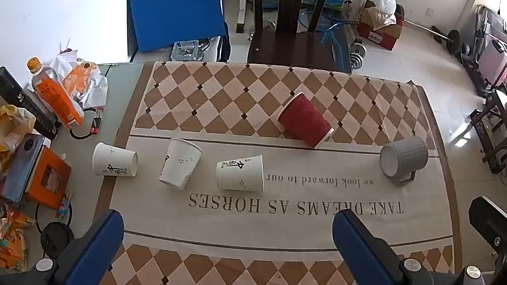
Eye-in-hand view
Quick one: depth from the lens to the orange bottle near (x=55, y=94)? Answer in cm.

49 cm.

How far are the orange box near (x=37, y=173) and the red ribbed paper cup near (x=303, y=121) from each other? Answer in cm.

58 cm.

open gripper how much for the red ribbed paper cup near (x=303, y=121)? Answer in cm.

11 cm.

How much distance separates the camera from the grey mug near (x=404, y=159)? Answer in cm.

46 cm.

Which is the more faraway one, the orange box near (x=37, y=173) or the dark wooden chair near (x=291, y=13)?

The dark wooden chair.

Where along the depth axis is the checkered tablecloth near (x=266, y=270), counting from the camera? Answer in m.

0.43 m.

